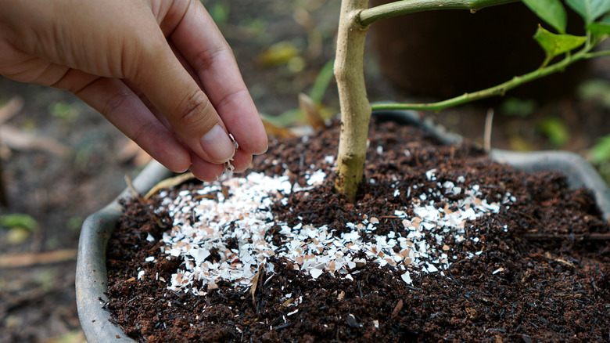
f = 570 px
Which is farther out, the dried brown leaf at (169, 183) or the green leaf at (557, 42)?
The dried brown leaf

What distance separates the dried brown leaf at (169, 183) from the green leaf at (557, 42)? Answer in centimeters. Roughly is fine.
19 centimetres

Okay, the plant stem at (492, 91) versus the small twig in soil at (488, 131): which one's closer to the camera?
The plant stem

